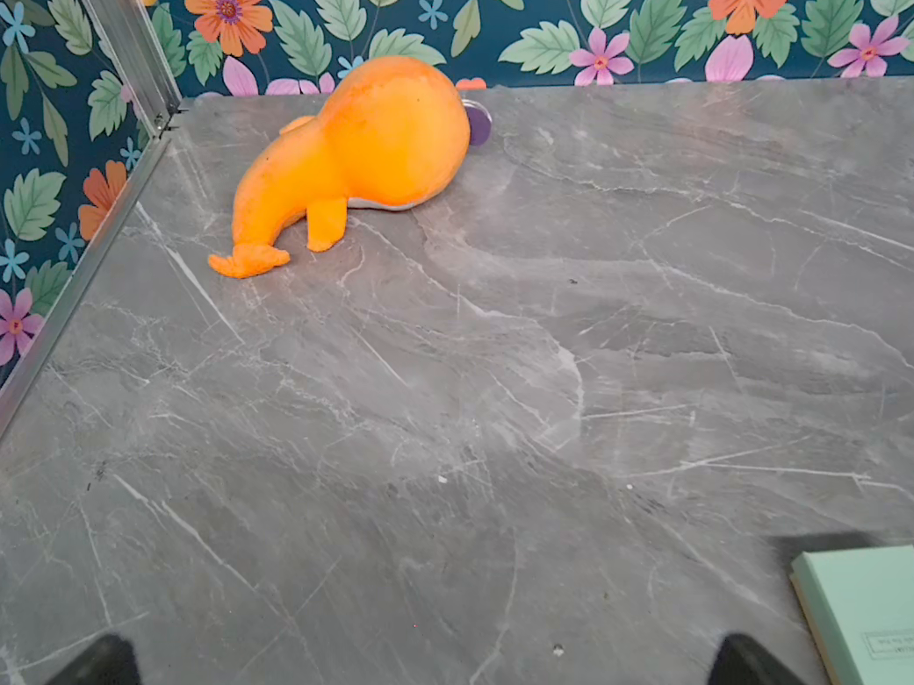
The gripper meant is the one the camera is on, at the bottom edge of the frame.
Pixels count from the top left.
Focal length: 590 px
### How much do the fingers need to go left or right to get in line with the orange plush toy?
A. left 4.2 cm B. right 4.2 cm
A

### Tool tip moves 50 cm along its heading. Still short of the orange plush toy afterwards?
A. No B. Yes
A

